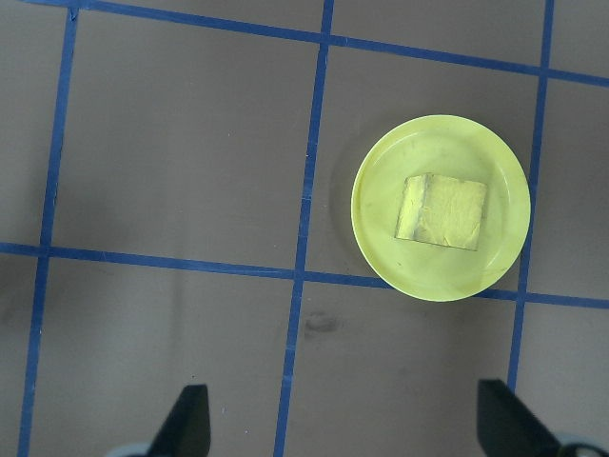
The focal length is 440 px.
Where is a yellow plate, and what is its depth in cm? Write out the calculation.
Pixel: (453, 147)
Edge pixels: (440, 115), (440, 300)
Apparent span = 300 − 115 = 185 px
Actual span ≈ 18.4 cm
Distance from the camera = focal length × actual span ÷ apparent span = 440 × 18.4 ÷ 185 = 43.8 cm
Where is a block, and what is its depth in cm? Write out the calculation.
Pixel: (441, 209)
Edge pixels: (401, 203), (480, 217)
Apparent span = √((480 − 401)² + (217 − 203)²) = 80 px
Actual span ≈ 7.4 cm
Distance from the camera = focal length × actual span ÷ apparent span = 440 × 7.4 ÷ 80 = 40.7 cm
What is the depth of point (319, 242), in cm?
44.1
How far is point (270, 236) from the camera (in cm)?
43.6
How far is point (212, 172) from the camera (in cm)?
43.0
